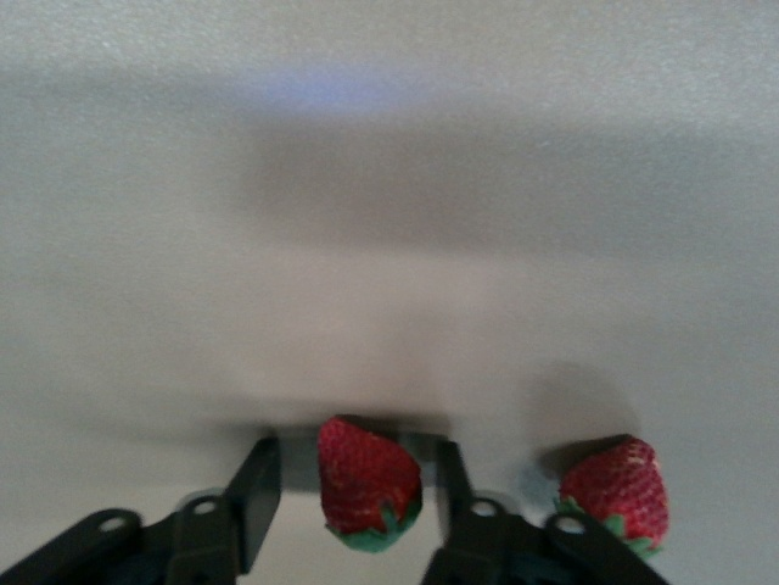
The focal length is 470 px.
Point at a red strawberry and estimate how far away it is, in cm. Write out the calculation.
Position in the image: (369, 475)
Edges: (367, 431), (373, 550)
Size in pixels = √((373 − 367)² + (550 − 431)²) = 119 px
Real size ≈ 3.2 cm
Depth = focal length × real size ÷ size in pixels = 470 × 3.2 ÷ 119 = 12.6 cm
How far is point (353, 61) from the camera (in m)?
0.11
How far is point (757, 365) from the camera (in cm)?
14.6
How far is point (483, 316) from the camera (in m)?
0.14
